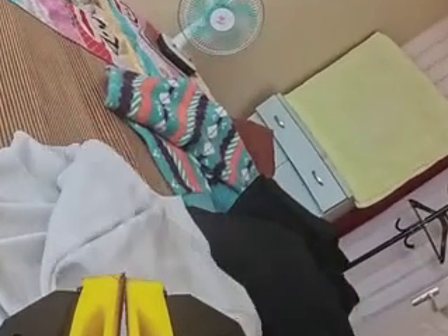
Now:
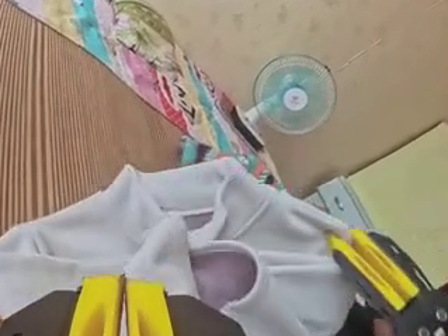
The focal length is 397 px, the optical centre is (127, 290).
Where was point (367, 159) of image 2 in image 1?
[302, 75]
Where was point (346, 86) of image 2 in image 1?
[273, 3]
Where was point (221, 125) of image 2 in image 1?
[147, 54]
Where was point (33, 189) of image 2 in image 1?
out of view
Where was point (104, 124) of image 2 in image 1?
[19, 61]
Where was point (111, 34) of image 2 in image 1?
out of view
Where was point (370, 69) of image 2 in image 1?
out of view
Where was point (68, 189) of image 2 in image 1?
out of view
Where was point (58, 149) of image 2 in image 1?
out of view
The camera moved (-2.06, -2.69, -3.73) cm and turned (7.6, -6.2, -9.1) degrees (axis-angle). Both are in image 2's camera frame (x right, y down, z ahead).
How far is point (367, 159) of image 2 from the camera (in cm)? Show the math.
Match in image 1: (302, 75)
Lens distortion: too large to triangulate
Depth ≈ 256.9 cm
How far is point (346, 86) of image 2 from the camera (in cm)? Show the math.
Match in image 1: (273, 3)
Lens distortion: too large to triangulate
Depth ≈ 202.3 cm
